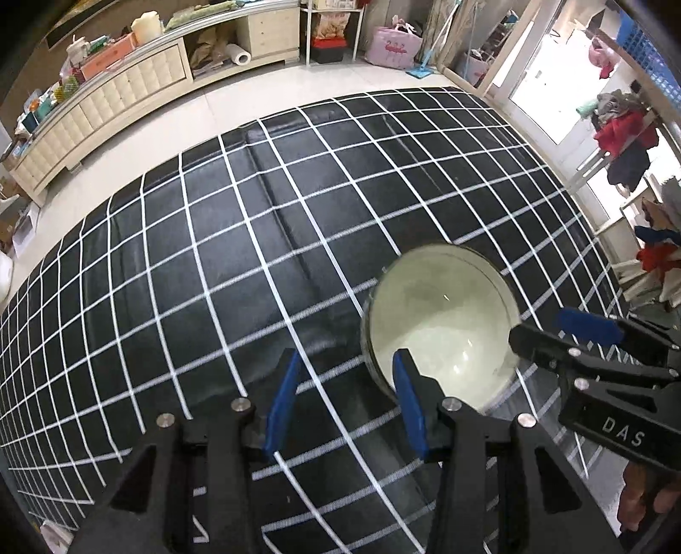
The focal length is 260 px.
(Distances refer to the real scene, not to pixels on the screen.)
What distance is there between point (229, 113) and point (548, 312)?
122.7cm

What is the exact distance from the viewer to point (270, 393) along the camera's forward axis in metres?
0.08

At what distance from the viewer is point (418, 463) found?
0.519ft

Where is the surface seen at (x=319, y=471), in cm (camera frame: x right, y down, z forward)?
(-1.8, 13.2, 15.1)

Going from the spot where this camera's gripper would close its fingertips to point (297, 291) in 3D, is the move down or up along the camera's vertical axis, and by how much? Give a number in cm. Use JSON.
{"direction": "up", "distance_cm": 3.1}

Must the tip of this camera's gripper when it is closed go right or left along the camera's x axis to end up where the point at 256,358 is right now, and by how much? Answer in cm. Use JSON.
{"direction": "left", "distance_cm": 6.2}

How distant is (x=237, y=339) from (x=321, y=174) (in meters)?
0.17

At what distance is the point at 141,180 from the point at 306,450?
1.043ft

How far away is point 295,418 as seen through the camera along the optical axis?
16.3 cm

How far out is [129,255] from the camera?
0.609ft

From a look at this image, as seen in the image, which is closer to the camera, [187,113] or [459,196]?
[459,196]

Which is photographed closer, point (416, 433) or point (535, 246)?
point (416, 433)

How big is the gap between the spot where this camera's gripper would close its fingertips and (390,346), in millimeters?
59

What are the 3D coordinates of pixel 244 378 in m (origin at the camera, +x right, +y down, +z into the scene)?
(-0.071, 0.066, 0.168)

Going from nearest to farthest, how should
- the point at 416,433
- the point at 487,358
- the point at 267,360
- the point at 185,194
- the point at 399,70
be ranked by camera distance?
the point at 416,433
the point at 487,358
the point at 267,360
the point at 185,194
the point at 399,70

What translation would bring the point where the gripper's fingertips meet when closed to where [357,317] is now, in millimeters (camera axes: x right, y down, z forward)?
(10, -12, 60)

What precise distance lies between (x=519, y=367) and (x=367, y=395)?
142 mm

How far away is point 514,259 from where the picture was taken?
22.4 centimetres

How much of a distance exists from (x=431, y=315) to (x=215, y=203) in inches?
8.25

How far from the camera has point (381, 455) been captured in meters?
0.16

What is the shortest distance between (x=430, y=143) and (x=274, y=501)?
1.260 feet

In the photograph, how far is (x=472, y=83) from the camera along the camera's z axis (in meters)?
1.12

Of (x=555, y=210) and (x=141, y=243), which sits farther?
(x=555, y=210)

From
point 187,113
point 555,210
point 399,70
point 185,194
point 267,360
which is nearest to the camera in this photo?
point 267,360

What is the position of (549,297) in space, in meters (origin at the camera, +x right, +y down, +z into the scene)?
(0.220, 0.012, 0.215)

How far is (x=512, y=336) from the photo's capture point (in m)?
0.12

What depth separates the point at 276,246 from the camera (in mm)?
203
